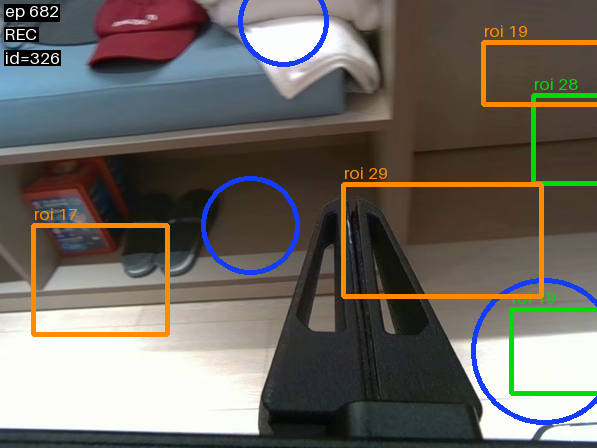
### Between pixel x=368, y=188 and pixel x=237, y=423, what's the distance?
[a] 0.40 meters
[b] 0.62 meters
b

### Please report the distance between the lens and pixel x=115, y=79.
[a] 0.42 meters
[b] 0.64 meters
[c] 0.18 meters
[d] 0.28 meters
b

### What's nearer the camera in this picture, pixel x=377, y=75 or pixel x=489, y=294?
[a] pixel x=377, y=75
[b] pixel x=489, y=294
a

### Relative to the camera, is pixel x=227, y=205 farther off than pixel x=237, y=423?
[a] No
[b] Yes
b

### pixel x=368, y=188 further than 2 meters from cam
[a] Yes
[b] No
b

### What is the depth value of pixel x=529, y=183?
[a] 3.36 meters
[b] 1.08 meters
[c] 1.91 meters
b

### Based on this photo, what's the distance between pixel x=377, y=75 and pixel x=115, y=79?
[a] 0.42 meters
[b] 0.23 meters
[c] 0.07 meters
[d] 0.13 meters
a

